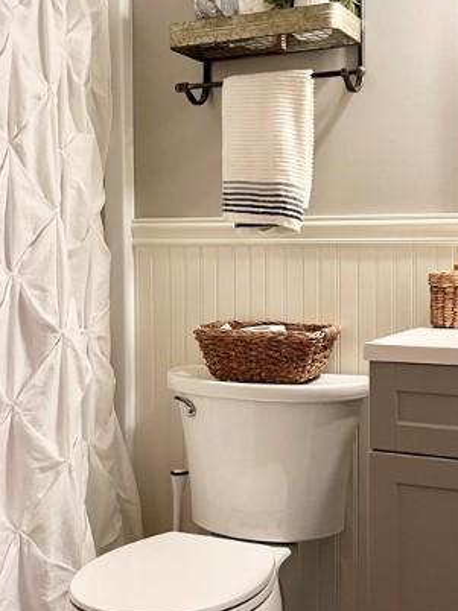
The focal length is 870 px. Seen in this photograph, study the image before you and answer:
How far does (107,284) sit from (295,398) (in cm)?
61

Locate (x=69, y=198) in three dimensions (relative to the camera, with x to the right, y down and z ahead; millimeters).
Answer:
(-357, -242, 1967)

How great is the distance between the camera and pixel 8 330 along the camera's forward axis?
1799mm

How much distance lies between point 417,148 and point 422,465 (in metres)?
0.75

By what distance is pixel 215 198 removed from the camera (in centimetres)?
213

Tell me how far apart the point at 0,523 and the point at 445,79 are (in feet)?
4.25

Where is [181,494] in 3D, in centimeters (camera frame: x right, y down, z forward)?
(-11, 45, 209)

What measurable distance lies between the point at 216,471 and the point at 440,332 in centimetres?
57

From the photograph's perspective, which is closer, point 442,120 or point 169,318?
point 442,120

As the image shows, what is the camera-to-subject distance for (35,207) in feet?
6.05

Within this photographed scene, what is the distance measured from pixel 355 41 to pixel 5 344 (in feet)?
3.22

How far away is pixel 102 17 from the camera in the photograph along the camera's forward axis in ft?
6.91

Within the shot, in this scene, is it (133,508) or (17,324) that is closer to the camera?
(17,324)

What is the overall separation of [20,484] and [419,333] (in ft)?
2.84

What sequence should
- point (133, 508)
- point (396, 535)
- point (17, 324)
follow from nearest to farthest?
point (396, 535) → point (17, 324) → point (133, 508)

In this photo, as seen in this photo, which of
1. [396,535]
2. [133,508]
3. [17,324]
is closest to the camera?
[396,535]

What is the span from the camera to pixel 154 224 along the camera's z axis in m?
2.20

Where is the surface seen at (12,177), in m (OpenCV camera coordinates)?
(-0.44, -0.26, 1.79)

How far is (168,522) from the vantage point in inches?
88.9

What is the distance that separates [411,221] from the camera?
1.86 m

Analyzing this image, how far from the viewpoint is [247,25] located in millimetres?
1870

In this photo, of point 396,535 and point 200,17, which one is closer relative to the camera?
point 396,535

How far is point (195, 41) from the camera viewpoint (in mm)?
1951
